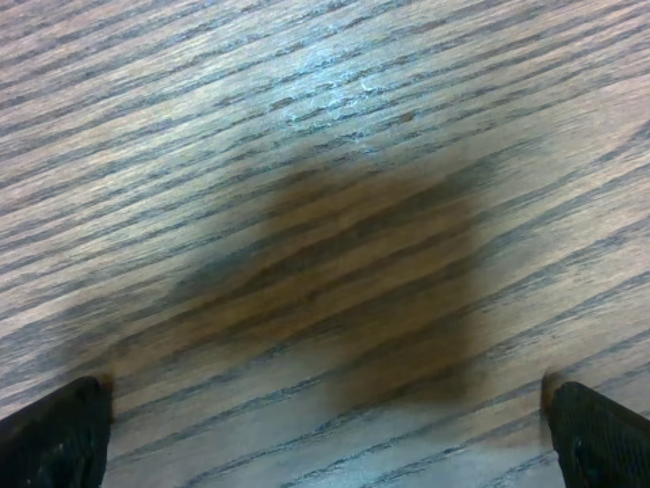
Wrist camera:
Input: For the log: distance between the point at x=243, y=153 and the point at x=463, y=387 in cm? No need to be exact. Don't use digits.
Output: Seven centimetres.
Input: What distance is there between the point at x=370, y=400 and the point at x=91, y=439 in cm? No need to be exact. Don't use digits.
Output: Six centimetres.
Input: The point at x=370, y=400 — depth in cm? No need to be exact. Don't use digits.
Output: Ten centimetres.
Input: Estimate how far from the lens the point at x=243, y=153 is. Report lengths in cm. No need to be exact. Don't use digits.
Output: Nine centimetres.
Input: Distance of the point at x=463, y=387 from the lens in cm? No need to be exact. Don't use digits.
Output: Ten centimetres.
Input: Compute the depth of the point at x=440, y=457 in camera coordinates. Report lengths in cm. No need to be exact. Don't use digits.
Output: Ten centimetres.
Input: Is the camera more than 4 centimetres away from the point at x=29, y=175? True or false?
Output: True.
